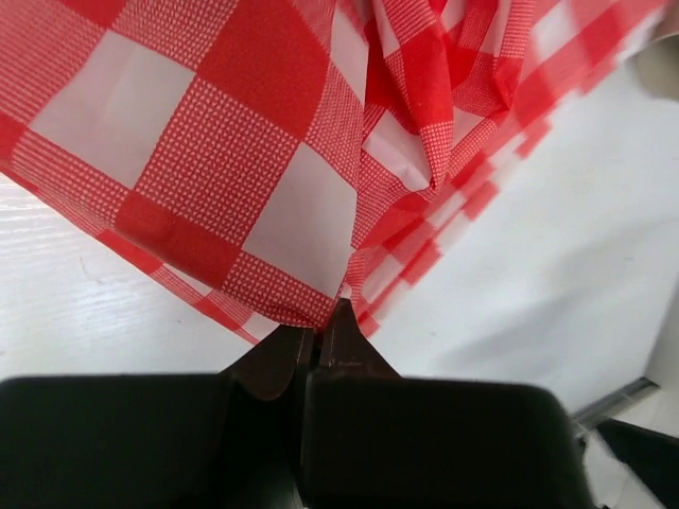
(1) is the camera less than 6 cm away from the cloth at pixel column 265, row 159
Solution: No
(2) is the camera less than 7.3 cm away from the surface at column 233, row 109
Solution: No
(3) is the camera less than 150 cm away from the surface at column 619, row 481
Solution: Yes
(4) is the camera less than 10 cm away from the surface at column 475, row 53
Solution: No
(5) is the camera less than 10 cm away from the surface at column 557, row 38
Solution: No
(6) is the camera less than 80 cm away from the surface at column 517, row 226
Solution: Yes
